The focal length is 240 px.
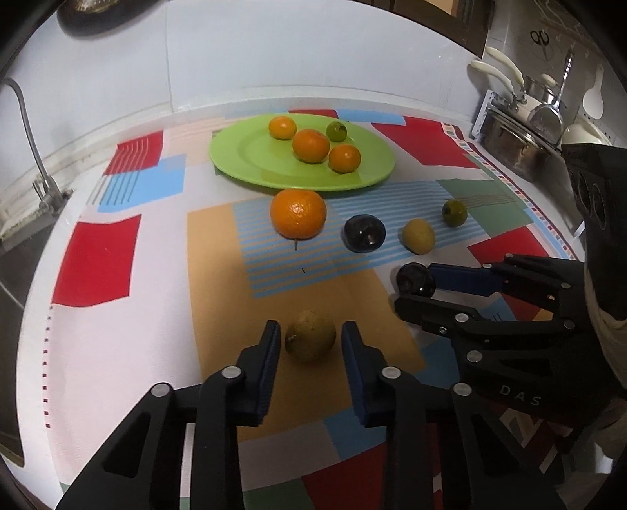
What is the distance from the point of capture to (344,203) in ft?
0.70

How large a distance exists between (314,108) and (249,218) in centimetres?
28.7

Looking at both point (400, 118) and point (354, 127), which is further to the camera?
point (400, 118)

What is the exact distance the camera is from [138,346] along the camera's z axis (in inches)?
4.52

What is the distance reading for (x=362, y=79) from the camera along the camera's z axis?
0.34 m

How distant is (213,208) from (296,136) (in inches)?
4.56

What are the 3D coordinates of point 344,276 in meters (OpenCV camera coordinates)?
(0.023, 0.007, 0.163)

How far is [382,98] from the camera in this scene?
0.38 metres

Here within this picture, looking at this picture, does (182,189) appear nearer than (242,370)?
No

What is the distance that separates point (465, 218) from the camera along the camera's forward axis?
203 mm

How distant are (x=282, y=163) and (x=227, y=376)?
0.743 feet

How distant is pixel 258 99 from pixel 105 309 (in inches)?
14.03

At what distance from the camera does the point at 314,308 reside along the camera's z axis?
5.76 inches

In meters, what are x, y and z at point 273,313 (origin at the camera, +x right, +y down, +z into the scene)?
(-0.023, 0.028, 0.142)

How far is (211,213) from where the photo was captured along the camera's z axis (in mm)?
191

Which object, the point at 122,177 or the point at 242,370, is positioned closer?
the point at 242,370

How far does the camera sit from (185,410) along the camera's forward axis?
0.207 ft

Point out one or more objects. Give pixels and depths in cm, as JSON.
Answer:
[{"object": "green fruit", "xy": [455, 212], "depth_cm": 20.0}, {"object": "green plate", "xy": [243, 156], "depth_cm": 24.0}, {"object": "yellow fruit", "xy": [418, 235], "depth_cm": 17.0}, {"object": "brownish-yellow fruit", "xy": [310, 341], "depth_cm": 11.2}, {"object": "dark plum", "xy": [363, 234], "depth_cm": 16.2}, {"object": "patterned mat", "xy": [118, 353], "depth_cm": 10.8}]
